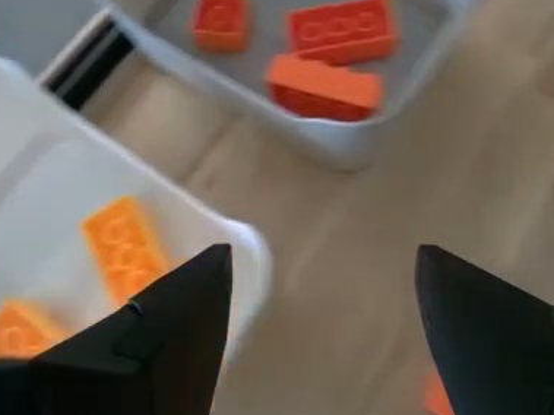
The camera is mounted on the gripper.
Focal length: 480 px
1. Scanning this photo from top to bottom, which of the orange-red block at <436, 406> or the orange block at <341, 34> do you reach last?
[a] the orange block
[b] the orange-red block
b
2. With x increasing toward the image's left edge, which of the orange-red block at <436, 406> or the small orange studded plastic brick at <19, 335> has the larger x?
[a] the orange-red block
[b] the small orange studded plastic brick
b
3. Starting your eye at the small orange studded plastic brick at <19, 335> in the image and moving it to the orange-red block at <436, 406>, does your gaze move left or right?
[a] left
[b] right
b
